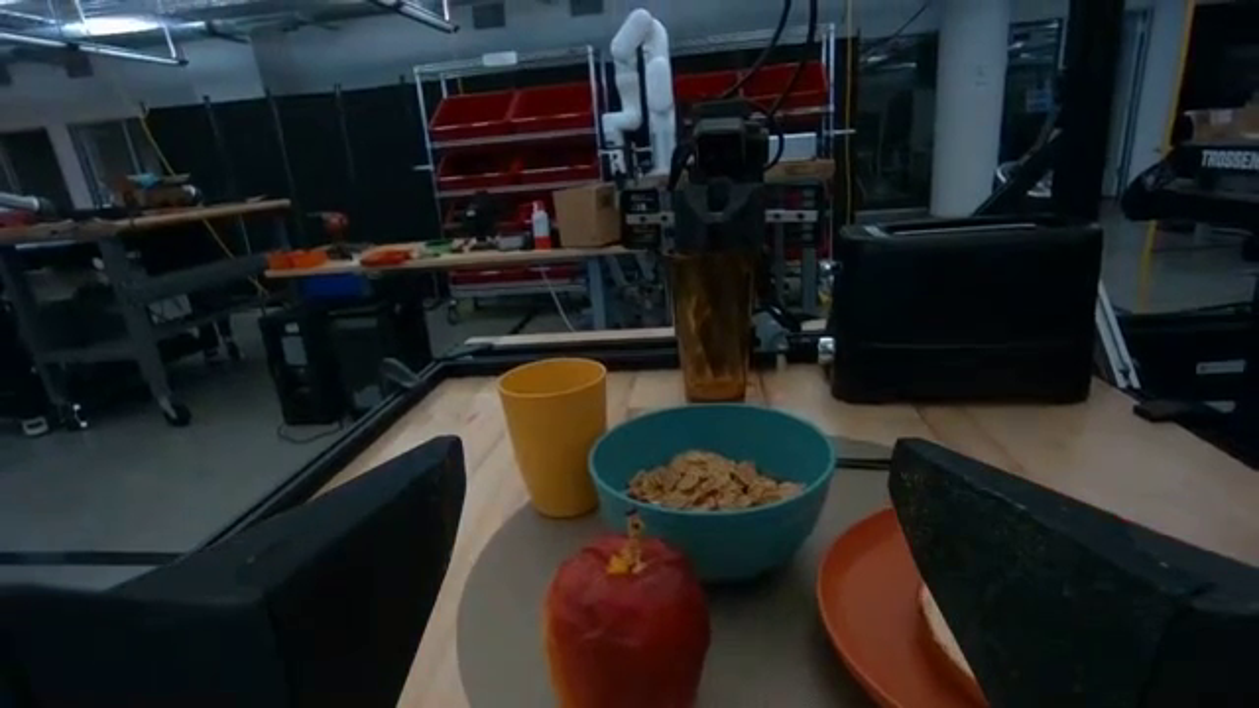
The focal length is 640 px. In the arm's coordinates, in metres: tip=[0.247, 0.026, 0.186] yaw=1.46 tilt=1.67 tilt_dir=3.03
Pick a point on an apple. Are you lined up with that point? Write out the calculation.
Apple: at (628, 620)
Spot straight below the gripper: below the picture
Offset right in the picture ≈ -0.022 m
Offset up in the picture ≈ 0.121 m
Picture right, in the arm's axes = (cos(yaw), sin(yaw)) = (cos(1.46), sin(1.46)) = (0.111, 0.994)
Picture up, in the arm's axes = (-sin(yaw), cos(yaw)) = (-0.994, 0.111)
Move = offset right × picture right + offset up × picture up = -0.022 × (0.111, 0.994) + 0.121 × (-0.994, 0.111) = (-0.123, -0.008) m
Goal = tip + move = (0.247, 0.026) + (-0.123, -0.008) = (0.124, 0.018) m
Distance to move = √((-0.123)² + (-0.008)²) = 0.123 m
Lined up (within 0.02 m)? 0.123 ≥ 0.02, so no
